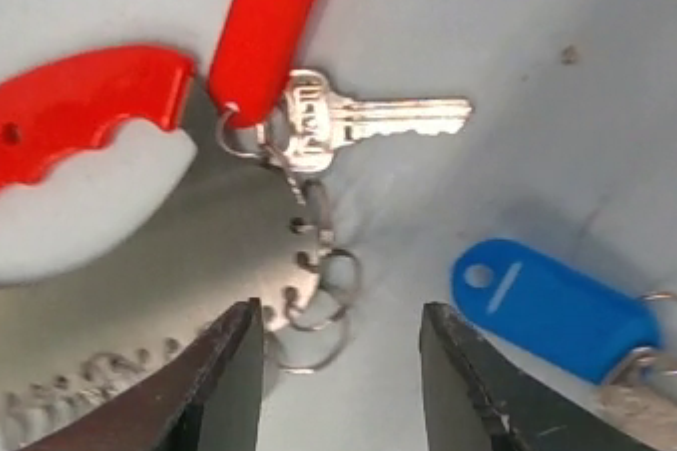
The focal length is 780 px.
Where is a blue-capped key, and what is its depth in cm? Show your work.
Location: (512, 290)
Opposite edges: (454, 264), (632, 349)
Size in the image = √((632 − 454)² + (349 − 264)²) = 197 px
Actual size ≈ 4.3 cm
Depth = focal length × actual size / size in the image = 780 × 4.3 / 197 = 17.0 cm
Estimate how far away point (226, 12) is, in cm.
19.3
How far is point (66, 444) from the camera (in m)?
0.084
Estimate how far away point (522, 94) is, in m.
0.173
